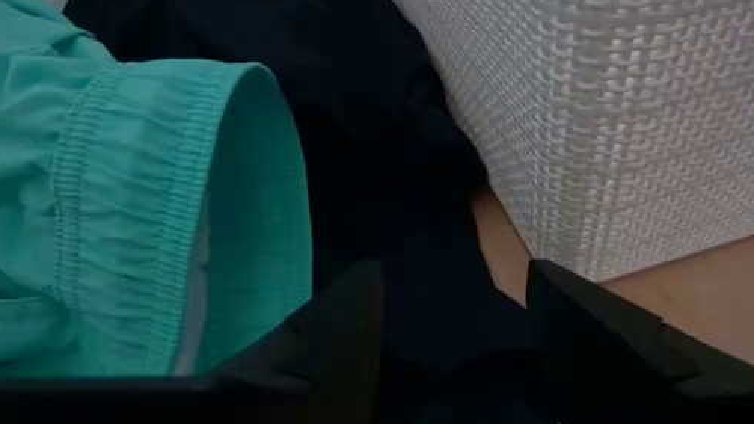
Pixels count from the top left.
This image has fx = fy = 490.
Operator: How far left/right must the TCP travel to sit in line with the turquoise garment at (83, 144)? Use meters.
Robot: 0.116 left
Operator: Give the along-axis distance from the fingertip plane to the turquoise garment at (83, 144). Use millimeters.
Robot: 57
